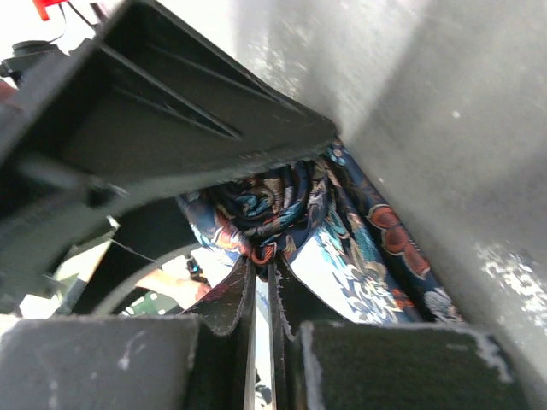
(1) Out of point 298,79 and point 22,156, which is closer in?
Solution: point 22,156
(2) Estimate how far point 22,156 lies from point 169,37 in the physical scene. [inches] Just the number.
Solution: 2.4
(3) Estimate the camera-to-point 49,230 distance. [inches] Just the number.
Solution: 3.6
